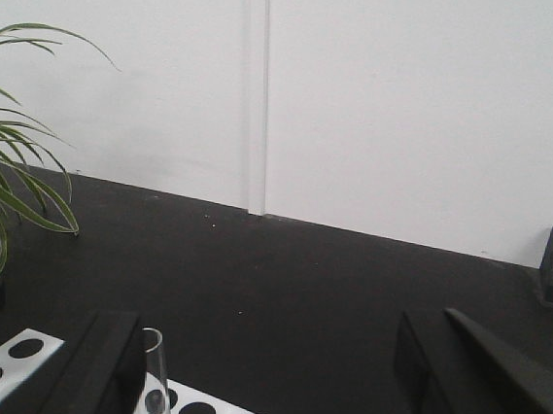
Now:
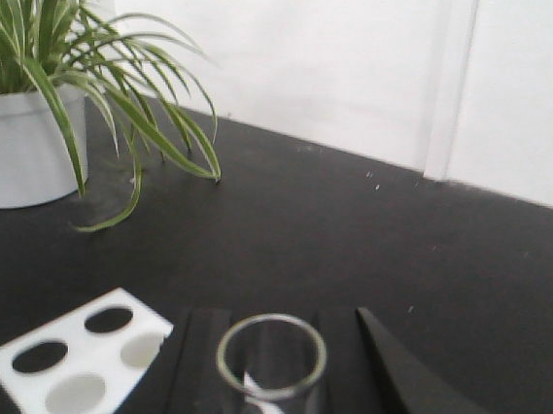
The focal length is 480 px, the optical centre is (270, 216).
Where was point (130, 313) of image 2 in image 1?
[41, 342]
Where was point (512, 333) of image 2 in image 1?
[305, 317]
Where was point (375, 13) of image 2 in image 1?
[196, 91]
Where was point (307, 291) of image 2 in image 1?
[165, 313]
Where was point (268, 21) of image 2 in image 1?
[107, 93]
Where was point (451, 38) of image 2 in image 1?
[252, 111]
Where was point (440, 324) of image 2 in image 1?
[260, 319]
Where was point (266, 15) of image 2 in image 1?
[105, 88]
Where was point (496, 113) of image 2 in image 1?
[290, 164]
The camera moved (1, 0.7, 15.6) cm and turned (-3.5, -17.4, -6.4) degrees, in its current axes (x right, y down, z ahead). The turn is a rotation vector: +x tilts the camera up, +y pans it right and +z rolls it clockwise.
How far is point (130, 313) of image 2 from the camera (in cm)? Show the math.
In image 1: (41, 342)
Lens distortion: small
Corrected for the turn = (41, 342) rotated by (3.5, 17.4, 6.4) degrees = (194, 285)
Disparity in x = 194 - 130 = 64 px
Pixels from centre = 194 - 270 = -76 px
Depth = (focal length * move right - pixels from centre * move ahead) / disparity = (480 * 1 - (-76) * 15.6) / 64 = (480 - (-1185.6)) / 64 = 1665.6 / 64 = 26.0 cm
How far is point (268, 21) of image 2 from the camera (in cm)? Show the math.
In image 1: (107, 93)
Lens distortion: small
Corrected for the turn = (107, 93) rotated by (3.5, 17.4, 6.4) degrees = (273, 59)
Disparity in y = 59 - 21 = 38 px
Pixels from centre = 59 - 216 = -157 px
Depth = (focal length * move down - pixels from centre * move ahead) / disparity = (480 * 0.7 - (-157) * 15.6) / 38 = (336 - (-2449.2)) / 38 = 2785.2 / 38 = 73.3 cm
